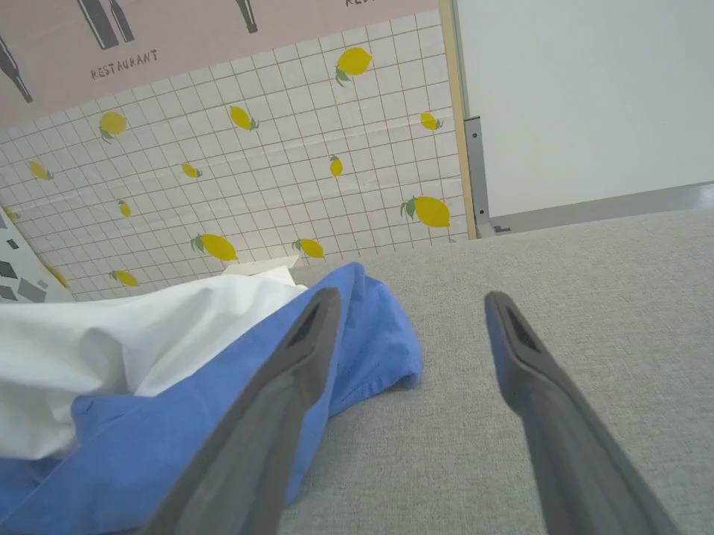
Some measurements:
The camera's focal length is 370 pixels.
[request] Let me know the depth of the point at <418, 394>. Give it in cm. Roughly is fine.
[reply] 22 cm
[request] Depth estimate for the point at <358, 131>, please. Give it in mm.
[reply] 817 mm
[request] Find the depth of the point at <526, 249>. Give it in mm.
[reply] 346 mm
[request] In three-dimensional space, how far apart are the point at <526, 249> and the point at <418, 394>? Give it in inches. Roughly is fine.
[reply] 8 in
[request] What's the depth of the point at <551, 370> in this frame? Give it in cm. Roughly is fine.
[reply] 7 cm
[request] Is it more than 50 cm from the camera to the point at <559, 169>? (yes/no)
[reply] Yes
